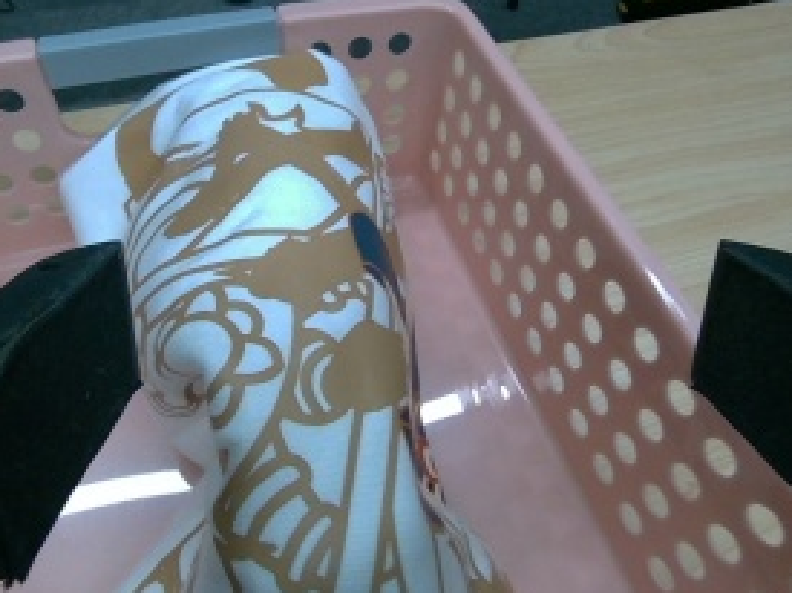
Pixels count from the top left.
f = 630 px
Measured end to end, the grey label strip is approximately 0.076 m.
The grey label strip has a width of 0.018 m.
